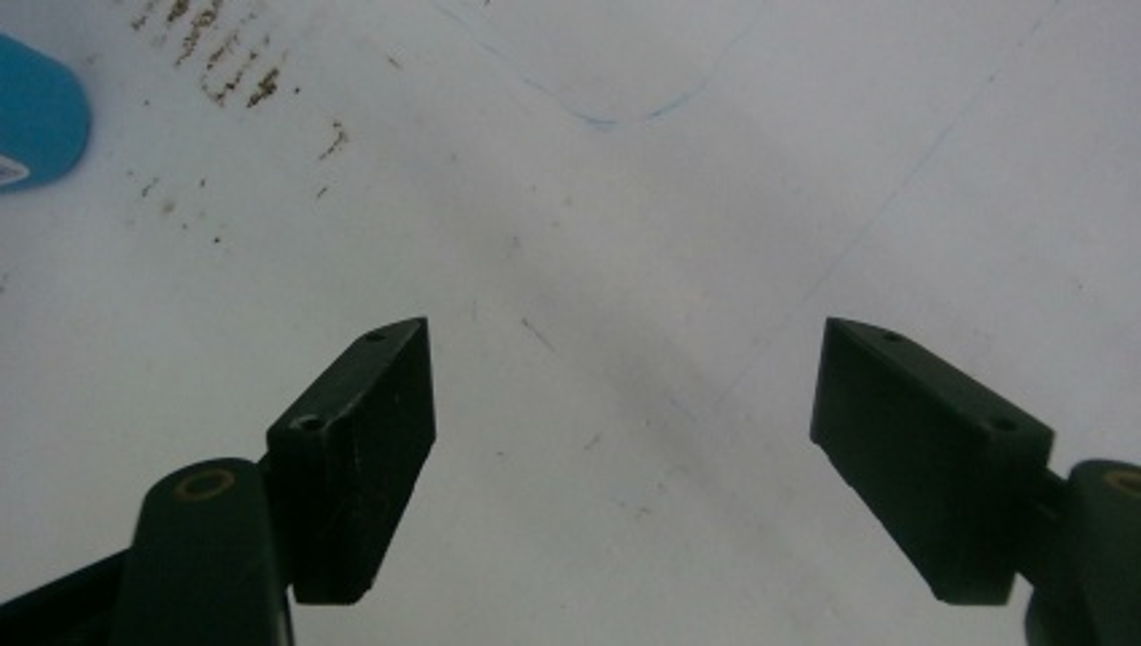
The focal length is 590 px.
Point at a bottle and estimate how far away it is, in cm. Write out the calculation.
Location: (39, 111)
Opposite edges: (45, 55), (45, 184)
Apparent size = 184 - 55 = 129 px
Real size: about 4.3 cm
Depth = focal length * real size / apparent size = 590 * 4.3 / 129 = 19.7 cm
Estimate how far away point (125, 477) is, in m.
0.203
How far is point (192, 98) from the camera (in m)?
0.207
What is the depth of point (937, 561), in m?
0.074
